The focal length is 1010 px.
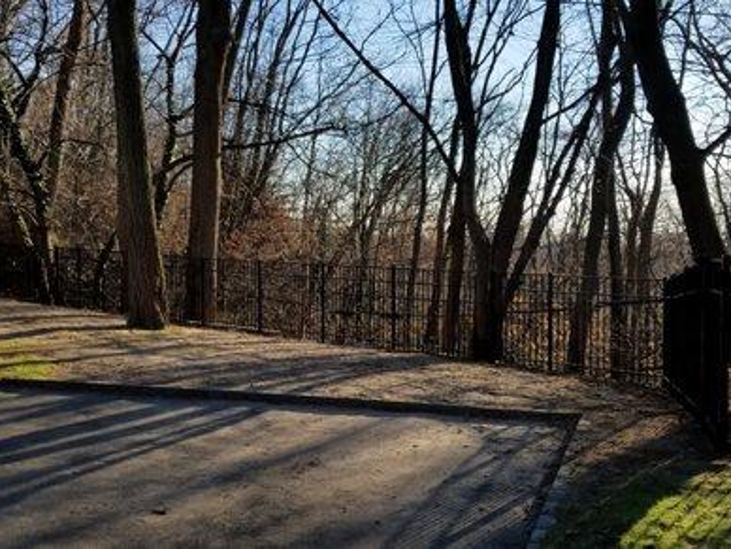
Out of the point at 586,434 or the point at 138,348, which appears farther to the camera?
the point at 138,348

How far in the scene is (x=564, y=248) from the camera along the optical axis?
5429cm

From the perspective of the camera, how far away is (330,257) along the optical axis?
4287 cm

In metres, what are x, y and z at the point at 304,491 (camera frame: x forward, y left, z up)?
(6.96, 0.42, -1.50)

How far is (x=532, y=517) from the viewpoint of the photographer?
642 cm

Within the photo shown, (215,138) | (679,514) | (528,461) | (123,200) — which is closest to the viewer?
(679,514)

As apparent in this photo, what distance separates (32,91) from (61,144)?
148 cm

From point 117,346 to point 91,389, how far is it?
11.4 ft

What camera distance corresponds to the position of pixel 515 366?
49.5 ft

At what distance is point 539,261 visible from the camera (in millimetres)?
60258

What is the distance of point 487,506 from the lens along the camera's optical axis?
6.69m

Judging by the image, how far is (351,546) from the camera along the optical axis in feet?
19.2

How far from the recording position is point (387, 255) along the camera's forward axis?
164 feet

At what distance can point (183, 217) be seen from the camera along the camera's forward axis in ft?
115

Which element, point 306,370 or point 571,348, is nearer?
point 306,370

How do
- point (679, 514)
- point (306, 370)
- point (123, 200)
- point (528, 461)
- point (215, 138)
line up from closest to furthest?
1. point (679, 514)
2. point (528, 461)
3. point (306, 370)
4. point (123, 200)
5. point (215, 138)

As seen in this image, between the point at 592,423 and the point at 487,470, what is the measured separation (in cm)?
210

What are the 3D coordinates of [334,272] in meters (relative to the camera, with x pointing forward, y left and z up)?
(19.50, 0.60, 0.04)

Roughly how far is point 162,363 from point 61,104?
48.7 ft

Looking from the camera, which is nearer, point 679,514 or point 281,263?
point 679,514

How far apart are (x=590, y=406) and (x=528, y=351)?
6483 millimetres

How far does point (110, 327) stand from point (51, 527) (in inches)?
425

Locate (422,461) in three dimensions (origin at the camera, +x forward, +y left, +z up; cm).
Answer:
(791, -45, -147)
